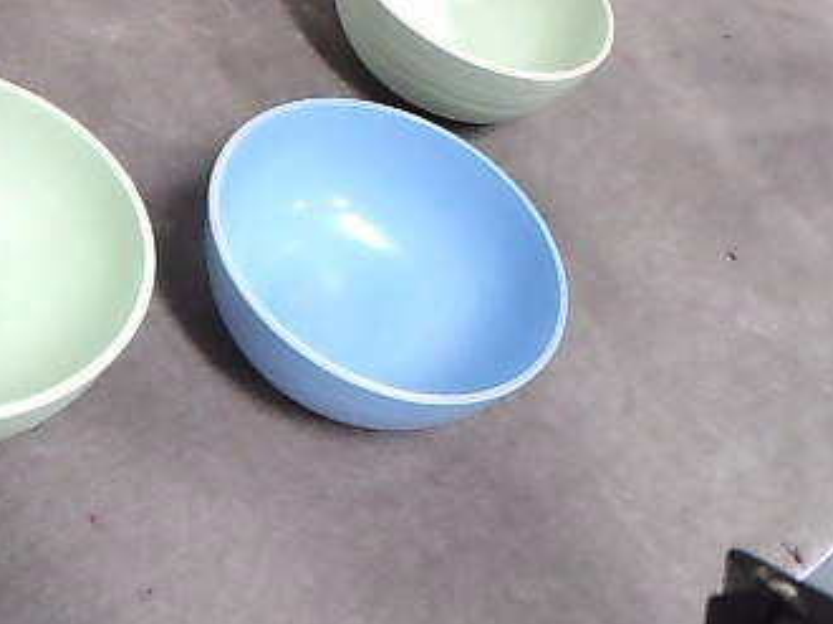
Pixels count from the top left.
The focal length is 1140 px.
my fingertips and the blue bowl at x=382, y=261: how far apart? 33.7 centimeters
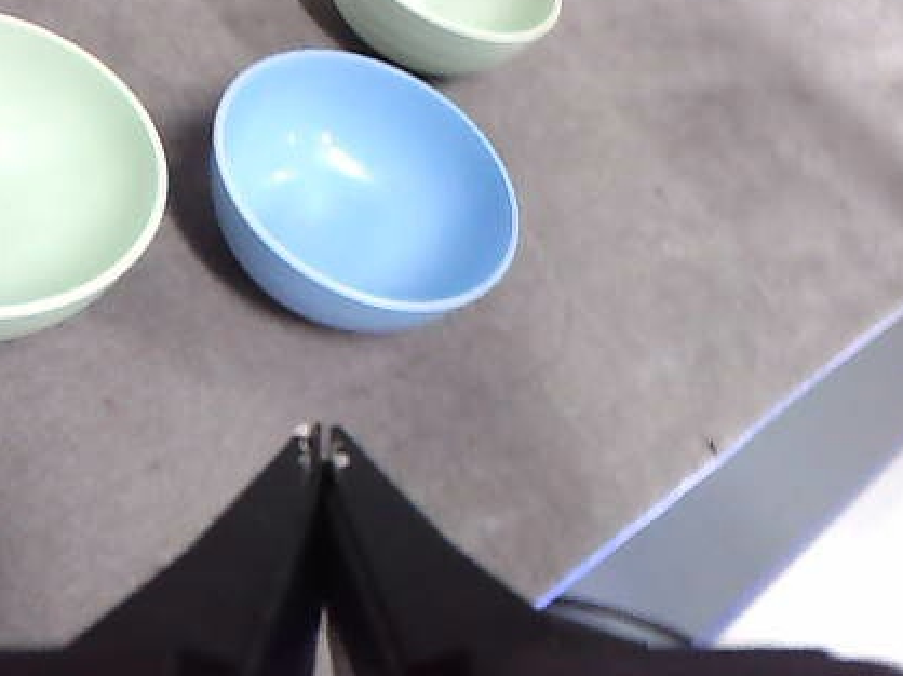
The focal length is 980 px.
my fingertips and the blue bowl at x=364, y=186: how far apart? 33.7 centimeters
